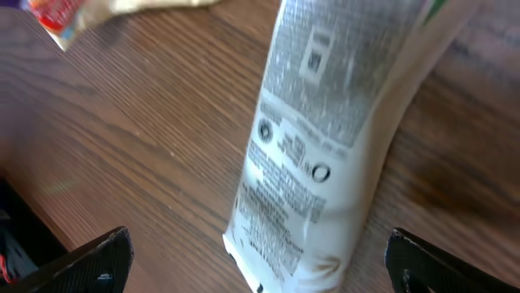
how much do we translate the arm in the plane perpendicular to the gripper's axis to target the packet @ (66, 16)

Left by 9.5 centimeters, up by 7.5 centimeters.

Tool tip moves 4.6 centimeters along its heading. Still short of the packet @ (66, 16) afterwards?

Yes.

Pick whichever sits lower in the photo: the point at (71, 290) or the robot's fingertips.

The point at (71, 290).

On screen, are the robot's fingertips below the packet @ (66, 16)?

Yes.

